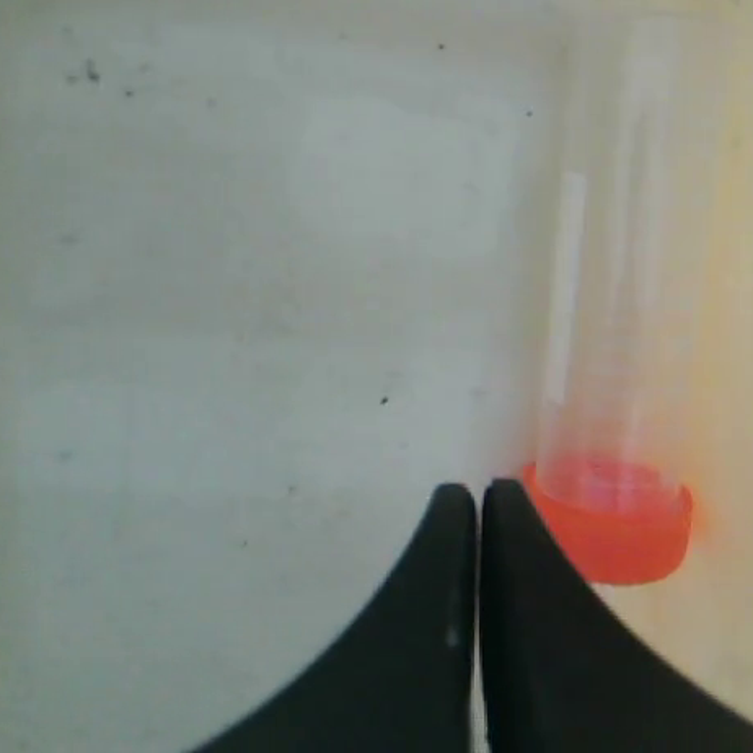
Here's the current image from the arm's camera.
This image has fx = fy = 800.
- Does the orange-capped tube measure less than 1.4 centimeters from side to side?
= no
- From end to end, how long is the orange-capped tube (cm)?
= 10.3
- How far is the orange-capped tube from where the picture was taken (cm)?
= 15.8
